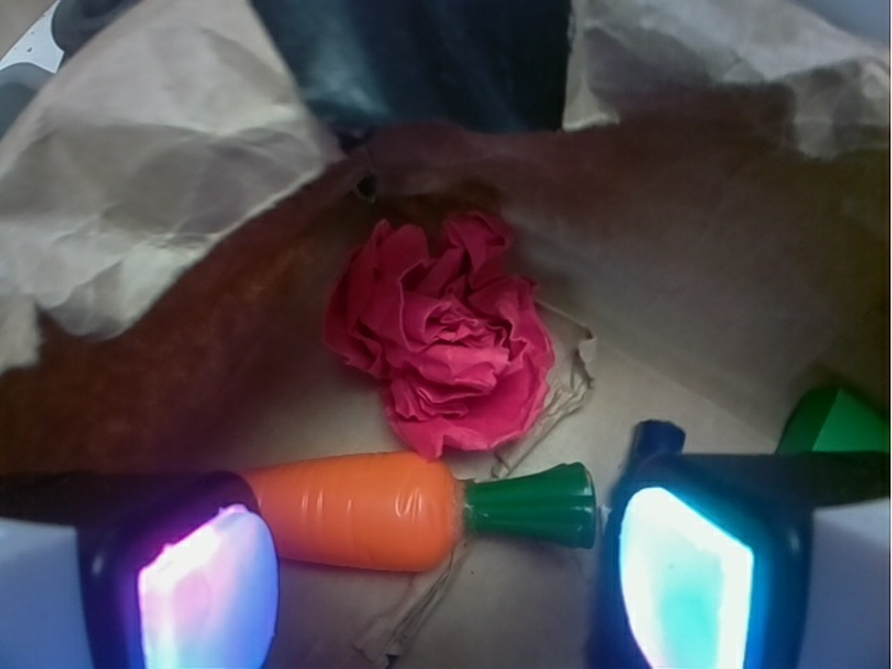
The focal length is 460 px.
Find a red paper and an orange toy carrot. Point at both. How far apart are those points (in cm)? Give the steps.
Red paper: pixel (441, 326), depth ≈ 10.0 cm
Orange toy carrot: pixel (392, 512), depth ≈ 10.6 cm
Difference across the image ≈ 4.4 cm
Depth difference = 10.6 − 10.0 = 0.6 cm
Distance = √(difference across the image² + depth difference²) = √(4.4² + 0.6²) = 4.4 cm
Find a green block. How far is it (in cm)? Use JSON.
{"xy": [831, 421], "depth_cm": 12.1}
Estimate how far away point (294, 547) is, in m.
0.112
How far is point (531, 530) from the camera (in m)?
0.104
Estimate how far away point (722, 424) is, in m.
0.135
